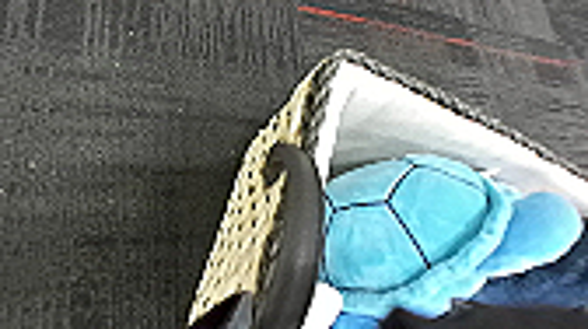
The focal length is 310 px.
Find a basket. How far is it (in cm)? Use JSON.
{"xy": [365, 117], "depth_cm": 23.1}
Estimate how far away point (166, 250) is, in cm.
28.7
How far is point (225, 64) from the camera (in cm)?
36.3
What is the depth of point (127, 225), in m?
0.281
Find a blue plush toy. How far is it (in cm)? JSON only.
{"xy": [432, 229], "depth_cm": 18.5}
